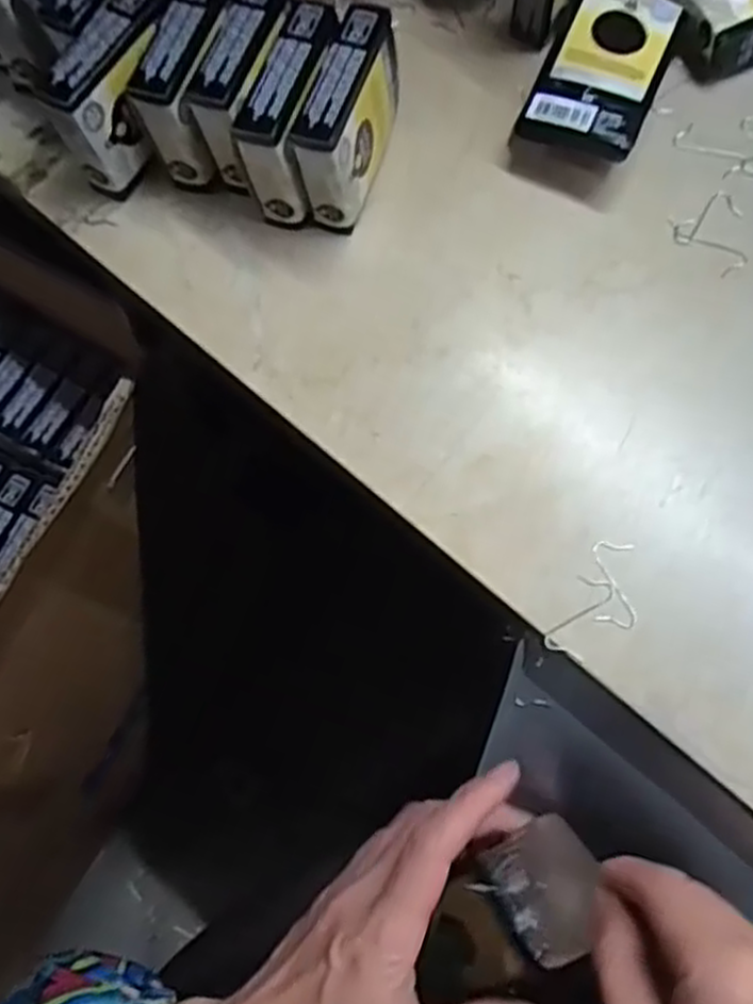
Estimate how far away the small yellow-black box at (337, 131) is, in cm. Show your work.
Endpoints: (388, 9), (311, 213)
Real size ≈ 9.6 cm
Size in pixels = √((388 − 311)² + (213 − 9)²) = 218 px
Focal length ≈ 800 px
Distance = focal length × real size ÷ size in pixels = 800 × 9.6 ÷ 218 = 35.2 cm
